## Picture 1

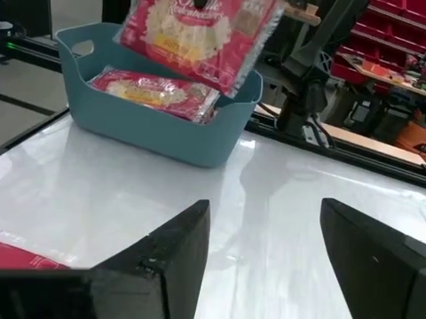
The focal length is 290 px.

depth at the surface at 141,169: 381 millimeters
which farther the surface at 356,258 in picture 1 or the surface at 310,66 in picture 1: the surface at 310,66 in picture 1
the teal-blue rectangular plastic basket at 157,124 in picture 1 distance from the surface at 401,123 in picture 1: 2750 millimeters
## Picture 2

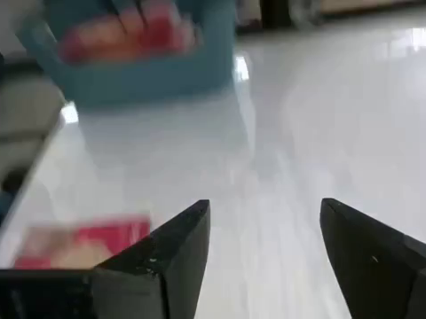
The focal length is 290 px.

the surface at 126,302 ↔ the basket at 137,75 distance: 356 millimeters
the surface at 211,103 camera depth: 383 millimeters
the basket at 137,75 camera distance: 368 millimeters
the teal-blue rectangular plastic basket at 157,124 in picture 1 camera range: 373 millimeters
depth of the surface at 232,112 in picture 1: 347 millimeters
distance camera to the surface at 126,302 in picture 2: 45 millimeters
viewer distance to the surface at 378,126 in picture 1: 2490 millimeters
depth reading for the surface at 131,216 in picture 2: 273 millimeters
